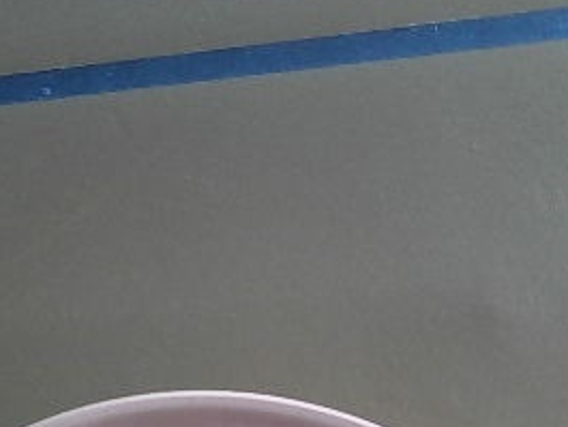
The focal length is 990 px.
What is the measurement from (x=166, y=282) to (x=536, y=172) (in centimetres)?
12.3

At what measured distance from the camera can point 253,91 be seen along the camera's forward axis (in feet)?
1.101

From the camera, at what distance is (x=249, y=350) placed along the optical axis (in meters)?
0.319

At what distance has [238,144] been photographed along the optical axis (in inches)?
13.07

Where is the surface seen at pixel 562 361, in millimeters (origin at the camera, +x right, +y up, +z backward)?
(86, -47, -322)

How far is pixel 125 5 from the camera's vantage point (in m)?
0.340

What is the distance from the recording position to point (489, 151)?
0.334 meters

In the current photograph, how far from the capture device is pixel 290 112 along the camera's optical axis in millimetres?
335

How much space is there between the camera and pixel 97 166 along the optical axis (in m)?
0.329

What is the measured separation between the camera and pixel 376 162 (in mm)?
332

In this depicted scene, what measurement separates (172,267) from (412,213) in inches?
3.11

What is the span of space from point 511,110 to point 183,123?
0.346 ft

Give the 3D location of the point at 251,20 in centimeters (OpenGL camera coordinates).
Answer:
(-1.1, 6.4, -34.0)

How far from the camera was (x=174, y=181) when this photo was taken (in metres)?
0.329

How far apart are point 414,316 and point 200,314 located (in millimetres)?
68

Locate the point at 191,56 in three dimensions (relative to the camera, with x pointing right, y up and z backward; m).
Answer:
(-0.031, 0.052, -0.337)

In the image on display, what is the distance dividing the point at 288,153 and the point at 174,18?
0.197 ft

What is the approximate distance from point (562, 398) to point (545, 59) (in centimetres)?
10.9
